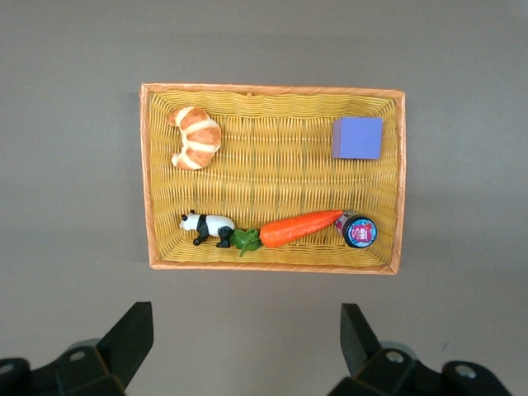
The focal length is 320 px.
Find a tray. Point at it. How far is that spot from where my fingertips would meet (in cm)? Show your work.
Where the fingertips would meet: at (246, 322), depth ≈ 16.4 cm
Tray: at (150, 165), depth ≈ 49.0 cm
Forward = object depth - fingertip depth = 49.0 - 16.4 = 32.6 cm
Right of the fingertips ≈ -16.8 cm
Down from the fingertips ≈ -11.8 cm
Total distance = √(forward² + right² + down²) = √(32.6² + (-16.8)² + (-11.8)²) = 38.5 cm
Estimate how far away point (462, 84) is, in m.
0.53
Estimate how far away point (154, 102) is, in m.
0.49
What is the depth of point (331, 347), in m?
0.58
